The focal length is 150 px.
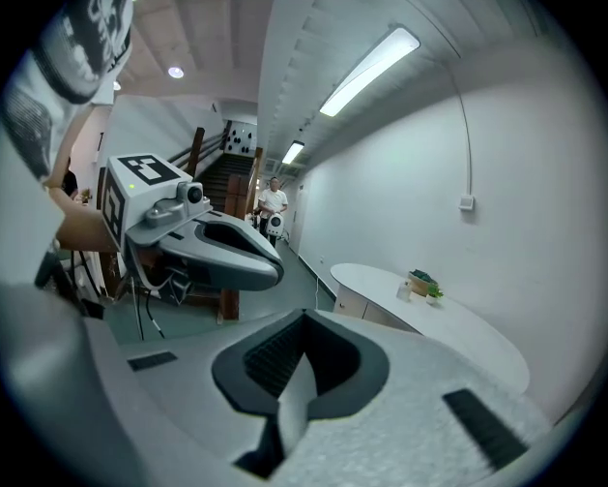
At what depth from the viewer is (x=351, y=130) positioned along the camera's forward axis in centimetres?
191.0

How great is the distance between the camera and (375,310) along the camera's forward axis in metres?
0.677

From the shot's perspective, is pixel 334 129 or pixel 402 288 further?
pixel 334 129

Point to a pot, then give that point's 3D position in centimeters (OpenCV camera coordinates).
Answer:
(433, 300), at (67.7, 30.6, 59.0)

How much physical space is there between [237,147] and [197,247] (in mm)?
6589

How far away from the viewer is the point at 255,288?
117 millimetres

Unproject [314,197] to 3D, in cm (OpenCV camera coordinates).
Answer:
(23.4, -99.9, 310.0)

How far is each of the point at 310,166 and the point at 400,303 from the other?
3.810 metres

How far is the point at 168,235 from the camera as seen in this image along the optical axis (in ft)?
0.334

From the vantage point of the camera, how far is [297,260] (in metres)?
3.413

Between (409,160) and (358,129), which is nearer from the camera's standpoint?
(409,160)

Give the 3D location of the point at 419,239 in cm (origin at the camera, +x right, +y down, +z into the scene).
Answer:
(87.2, -2.3, 93.7)

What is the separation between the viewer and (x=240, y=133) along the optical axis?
469.8 cm

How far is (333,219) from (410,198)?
127.7 centimetres

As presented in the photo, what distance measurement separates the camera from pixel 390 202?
4.023 feet

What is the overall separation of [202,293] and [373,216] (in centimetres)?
202.8

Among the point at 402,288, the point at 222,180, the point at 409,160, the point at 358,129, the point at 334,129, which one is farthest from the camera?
the point at 222,180

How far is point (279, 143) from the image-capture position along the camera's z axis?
3.065 m
